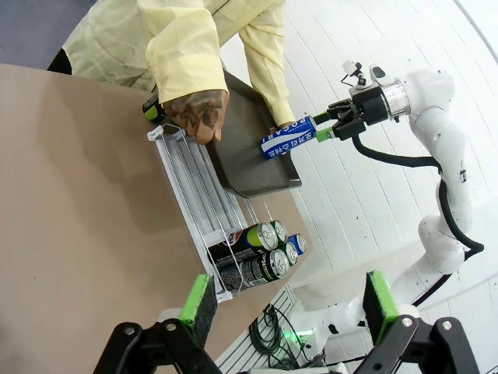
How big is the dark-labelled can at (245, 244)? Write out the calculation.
Real span ≈ 13.4 cm
Edges: (212, 257), (275, 233)
Span in the image = √((275 - 212)² + (257 - 233)²) = 67 px
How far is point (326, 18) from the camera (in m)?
1.820
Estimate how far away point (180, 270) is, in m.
0.490
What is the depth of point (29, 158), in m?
0.316
